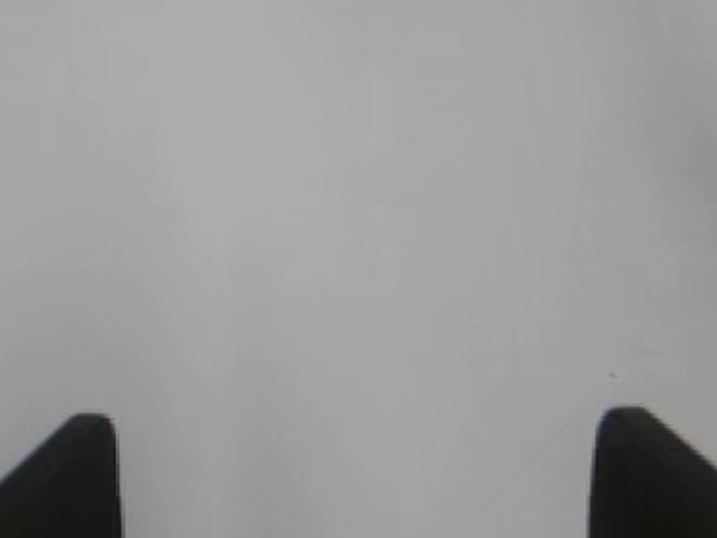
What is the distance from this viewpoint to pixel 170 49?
0.482 metres

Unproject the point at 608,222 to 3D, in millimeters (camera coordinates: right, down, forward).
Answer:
(111, -21, 423)

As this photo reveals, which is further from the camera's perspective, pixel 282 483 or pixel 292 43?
pixel 292 43

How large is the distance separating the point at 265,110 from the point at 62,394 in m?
0.175

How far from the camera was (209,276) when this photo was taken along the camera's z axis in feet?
1.270

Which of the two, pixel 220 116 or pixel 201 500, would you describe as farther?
pixel 220 116

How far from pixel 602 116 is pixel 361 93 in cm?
12.1

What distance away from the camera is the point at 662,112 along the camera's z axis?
47.6 centimetres

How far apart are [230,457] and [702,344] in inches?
7.53

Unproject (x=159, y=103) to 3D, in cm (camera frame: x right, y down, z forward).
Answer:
(-9.7, -8.1, 45.4)

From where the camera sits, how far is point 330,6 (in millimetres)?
516

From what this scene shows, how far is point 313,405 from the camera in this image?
351mm

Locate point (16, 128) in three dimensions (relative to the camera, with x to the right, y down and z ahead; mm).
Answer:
(-159, -66, 436)

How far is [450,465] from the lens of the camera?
13.37 inches

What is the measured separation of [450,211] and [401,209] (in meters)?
0.022

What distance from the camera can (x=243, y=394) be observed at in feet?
1.155

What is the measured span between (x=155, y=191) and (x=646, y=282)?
8.47 inches

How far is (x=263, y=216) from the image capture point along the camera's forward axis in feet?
1.347

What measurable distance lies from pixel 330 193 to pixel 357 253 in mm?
37

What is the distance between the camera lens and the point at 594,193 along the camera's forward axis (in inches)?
17.10

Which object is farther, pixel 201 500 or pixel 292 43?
pixel 292 43
